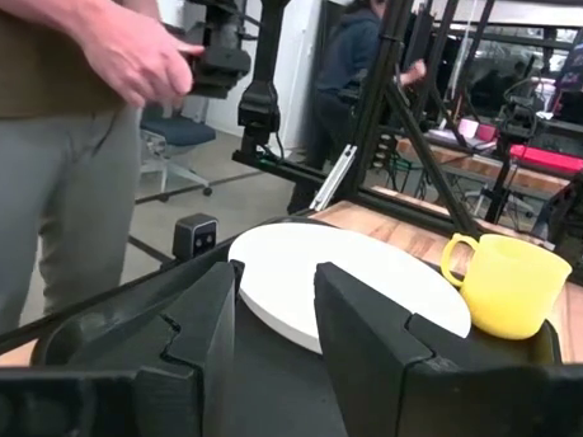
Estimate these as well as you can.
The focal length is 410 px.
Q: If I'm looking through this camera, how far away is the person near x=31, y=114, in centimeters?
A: roughly 50.1 cm
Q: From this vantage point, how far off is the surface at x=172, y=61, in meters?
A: roughly 0.419 m
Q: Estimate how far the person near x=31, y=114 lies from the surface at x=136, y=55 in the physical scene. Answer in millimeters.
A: roughly 206 mm
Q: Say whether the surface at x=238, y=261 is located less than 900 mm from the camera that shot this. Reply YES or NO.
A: YES
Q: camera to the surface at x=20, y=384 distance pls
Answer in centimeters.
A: roughly 3.2 cm
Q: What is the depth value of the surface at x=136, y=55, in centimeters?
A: roughly 40.7 cm
